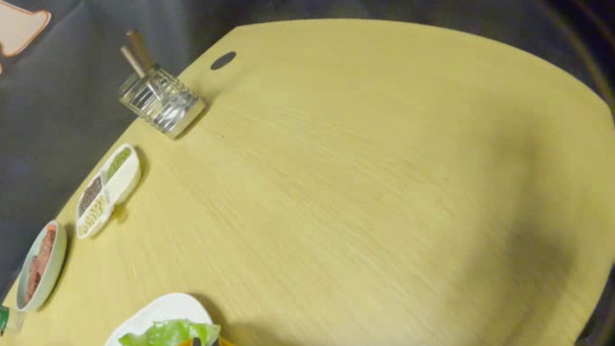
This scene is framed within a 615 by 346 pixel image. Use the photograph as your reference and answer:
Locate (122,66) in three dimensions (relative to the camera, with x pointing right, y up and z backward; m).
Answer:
(-0.415, 0.329, -0.584)

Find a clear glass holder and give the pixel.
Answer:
(161, 98)

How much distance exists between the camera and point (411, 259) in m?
0.148

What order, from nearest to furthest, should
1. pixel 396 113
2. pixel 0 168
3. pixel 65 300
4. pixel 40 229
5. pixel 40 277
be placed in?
1. pixel 396 113
2. pixel 65 300
3. pixel 40 277
4. pixel 0 168
5. pixel 40 229

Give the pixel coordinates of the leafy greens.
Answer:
[158, 340]

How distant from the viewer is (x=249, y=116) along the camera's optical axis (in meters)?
0.318

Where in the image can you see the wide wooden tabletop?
(391,205)

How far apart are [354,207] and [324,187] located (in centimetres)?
3.1

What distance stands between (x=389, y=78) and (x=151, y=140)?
14.58 inches

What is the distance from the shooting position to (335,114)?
10.01 inches

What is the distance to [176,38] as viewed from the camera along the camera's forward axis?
60.2 cm

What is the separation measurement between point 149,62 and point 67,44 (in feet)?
1.423

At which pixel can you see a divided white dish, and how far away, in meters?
(108, 190), 0.361 meters

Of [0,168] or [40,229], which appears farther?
[40,229]

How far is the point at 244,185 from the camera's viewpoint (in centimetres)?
24.8

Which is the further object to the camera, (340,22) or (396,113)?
(340,22)

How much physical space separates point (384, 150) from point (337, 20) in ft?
1.040

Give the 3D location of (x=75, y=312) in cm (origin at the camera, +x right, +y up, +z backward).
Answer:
(-28.1, -19.5, -24.2)

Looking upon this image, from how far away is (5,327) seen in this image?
253mm

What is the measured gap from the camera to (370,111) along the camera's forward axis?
0.780ft

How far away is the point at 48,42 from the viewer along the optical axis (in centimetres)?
43.6
